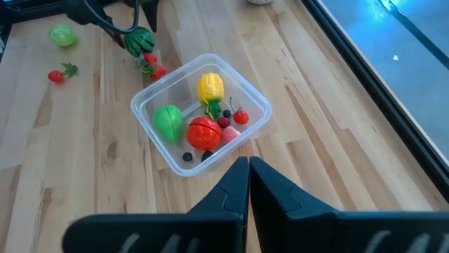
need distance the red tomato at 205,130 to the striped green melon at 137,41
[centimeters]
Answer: 24.4 centimeters
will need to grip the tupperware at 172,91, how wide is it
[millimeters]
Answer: 200 millimeters
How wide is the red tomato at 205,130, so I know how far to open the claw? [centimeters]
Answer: 5.3 centimeters
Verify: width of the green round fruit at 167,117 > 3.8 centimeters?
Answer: yes
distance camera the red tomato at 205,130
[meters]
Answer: 0.350 meters
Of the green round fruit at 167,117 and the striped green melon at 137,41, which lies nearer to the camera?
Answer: the green round fruit
